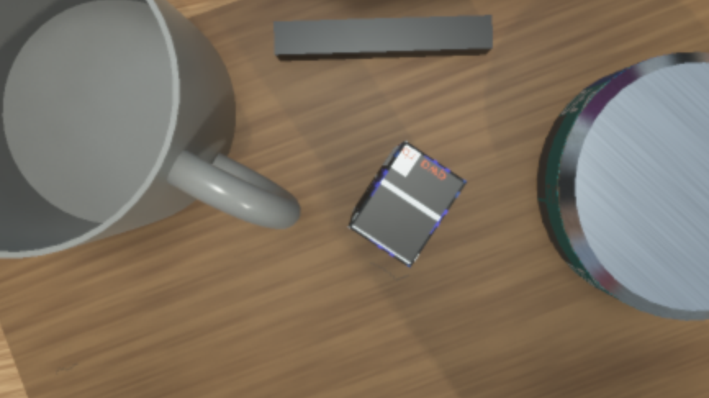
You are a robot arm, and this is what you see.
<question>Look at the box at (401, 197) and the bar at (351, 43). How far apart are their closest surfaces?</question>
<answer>3.2 cm</answer>
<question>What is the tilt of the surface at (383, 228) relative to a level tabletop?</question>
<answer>0°</answer>
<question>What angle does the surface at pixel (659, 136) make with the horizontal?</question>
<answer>0°</answer>
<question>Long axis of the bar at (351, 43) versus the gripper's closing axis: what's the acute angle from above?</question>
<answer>2°</answer>
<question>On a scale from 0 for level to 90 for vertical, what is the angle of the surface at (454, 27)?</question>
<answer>0°</answer>
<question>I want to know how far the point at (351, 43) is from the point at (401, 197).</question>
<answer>7.8 cm</answer>
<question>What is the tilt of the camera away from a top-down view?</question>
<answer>3°</answer>
